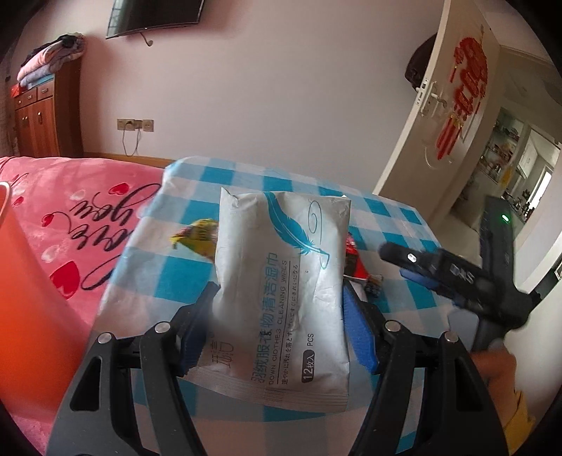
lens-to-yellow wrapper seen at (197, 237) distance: 21.7 cm
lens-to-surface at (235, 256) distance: 10.8 cm
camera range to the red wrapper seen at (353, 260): 23.3 cm
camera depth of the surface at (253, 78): 105.6 cm
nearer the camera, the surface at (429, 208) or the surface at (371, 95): the surface at (371, 95)
